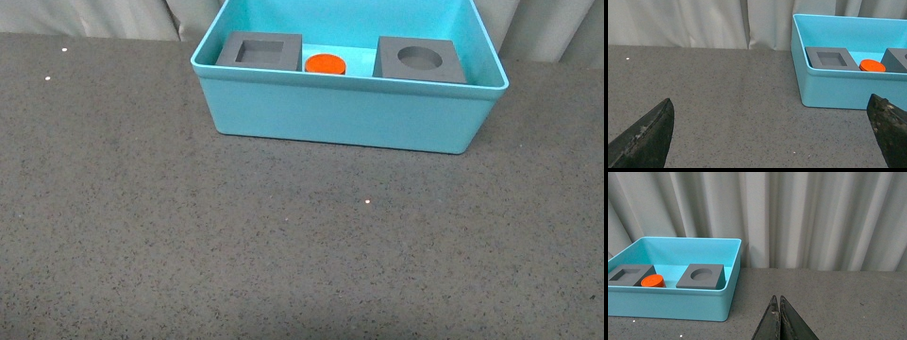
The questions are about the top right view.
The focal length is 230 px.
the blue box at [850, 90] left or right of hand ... Right.
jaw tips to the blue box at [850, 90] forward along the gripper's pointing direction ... 26.8 centimeters.
